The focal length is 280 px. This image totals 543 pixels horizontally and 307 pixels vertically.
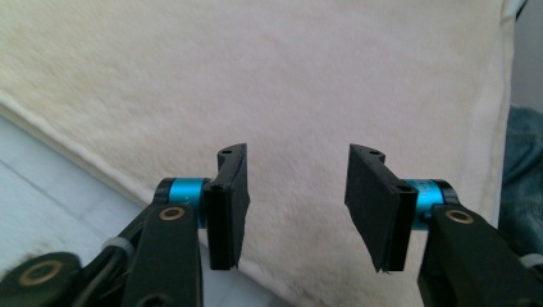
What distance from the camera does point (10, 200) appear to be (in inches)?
4.77

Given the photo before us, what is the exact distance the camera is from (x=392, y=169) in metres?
0.153

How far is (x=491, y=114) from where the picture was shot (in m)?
0.187

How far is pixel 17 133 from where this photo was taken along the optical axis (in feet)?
0.457

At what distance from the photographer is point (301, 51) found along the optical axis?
0.200m

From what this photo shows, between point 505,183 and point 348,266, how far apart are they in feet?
0.745

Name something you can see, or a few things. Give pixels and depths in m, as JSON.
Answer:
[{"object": "towel", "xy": [287, 77], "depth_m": 0.184}]

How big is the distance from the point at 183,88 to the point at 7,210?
10.1cm

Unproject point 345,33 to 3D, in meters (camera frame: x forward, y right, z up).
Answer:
(0.218, 0.058, 0.094)

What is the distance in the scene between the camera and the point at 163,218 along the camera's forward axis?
6.6cm

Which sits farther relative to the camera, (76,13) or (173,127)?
(76,13)

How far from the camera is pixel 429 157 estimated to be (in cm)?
16.0

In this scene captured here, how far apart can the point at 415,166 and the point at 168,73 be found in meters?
0.158

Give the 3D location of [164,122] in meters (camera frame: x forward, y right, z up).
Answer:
(0.153, -0.059, 0.017)

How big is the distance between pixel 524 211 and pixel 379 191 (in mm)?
227

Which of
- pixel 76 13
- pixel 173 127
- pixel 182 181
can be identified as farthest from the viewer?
pixel 76 13

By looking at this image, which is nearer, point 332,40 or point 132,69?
point 132,69

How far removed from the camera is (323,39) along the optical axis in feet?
0.694
